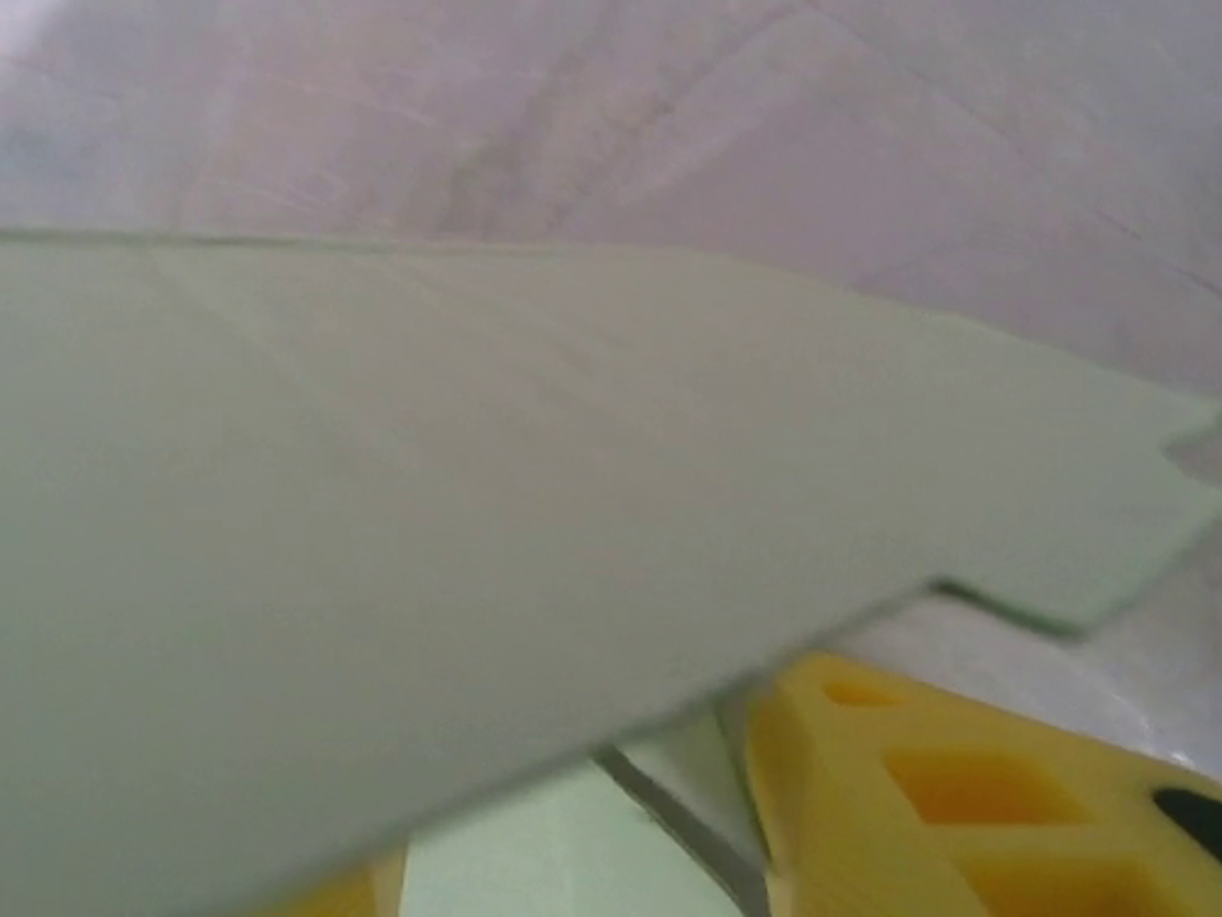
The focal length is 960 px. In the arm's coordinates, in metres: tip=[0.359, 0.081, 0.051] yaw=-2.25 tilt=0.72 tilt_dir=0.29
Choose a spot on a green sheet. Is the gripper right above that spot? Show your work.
Green sheet: at (218, 556)
Spot straight below the gripper: (763, 578)
Gap right in the picture ≈ -0.013 m
Gap up in the picture ≈ 0.019 m
Picture right, in the arm's axes = (cos(yaw), sin(yaw)) = (cos(-2.25), sin(-2.25)) = (-0.628, -0.778)
Picture up, in the arm's axes = (-sin(yaw), cos(yaw)) = (0.778, -0.628)
Move = gap right × picture right + gap up × picture up = -0.013 × (-0.628, -0.778) + 0.019 × (0.778, -0.628) = (0.023, -0.002) m
New position = tip + move = (0.359, 0.081) + (0.023, -0.002) = (0.382, 0.079) m
Length of the move = √(0.023² + (-0.002)²) = 0.023 m
Lined up (within 0.02 m)? 0.023 ≥ 0.02, so no
